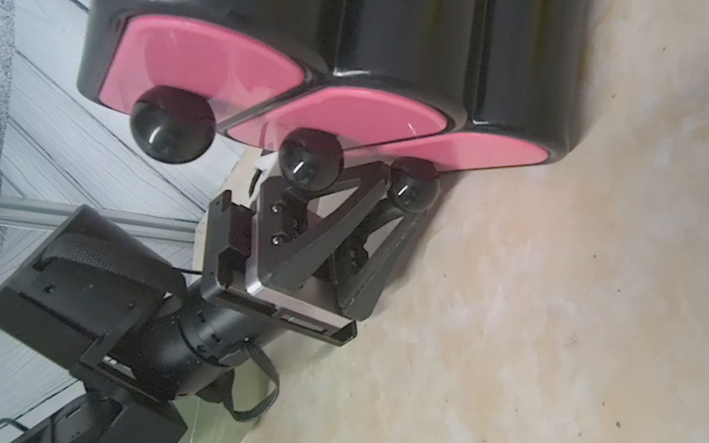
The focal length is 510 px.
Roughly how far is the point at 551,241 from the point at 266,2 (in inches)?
5.92

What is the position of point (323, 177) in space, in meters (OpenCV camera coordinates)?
(-0.013, -0.020, 0.258)

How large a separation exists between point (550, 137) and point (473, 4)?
6.1cm

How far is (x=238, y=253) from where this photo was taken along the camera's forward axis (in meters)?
0.29

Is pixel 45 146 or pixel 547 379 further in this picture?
pixel 45 146

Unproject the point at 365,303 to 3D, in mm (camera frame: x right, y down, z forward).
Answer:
(9, 43, 307)

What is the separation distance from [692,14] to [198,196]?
764 mm

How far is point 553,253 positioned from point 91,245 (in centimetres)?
25.0

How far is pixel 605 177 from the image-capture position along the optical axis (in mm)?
200

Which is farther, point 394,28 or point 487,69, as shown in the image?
point 487,69

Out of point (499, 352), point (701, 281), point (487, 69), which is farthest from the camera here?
point (499, 352)

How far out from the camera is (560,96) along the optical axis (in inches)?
7.91

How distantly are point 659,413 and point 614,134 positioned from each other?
0.341 ft

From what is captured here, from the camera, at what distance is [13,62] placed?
63.5cm

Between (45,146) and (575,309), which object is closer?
(575,309)

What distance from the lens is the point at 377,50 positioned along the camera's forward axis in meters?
0.18

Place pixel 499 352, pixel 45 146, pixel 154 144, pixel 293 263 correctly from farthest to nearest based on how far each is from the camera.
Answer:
pixel 45 146, pixel 293 263, pixel 499 352, pixel 154 144

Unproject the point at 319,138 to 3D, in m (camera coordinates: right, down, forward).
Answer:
(-0.014, -0.037, 0.249)

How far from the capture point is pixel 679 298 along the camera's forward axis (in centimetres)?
16.5

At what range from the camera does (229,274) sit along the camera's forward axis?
28.9 cm

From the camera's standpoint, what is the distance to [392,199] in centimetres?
28.6

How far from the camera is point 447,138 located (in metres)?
0.22

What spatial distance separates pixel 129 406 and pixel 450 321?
0.613 feet
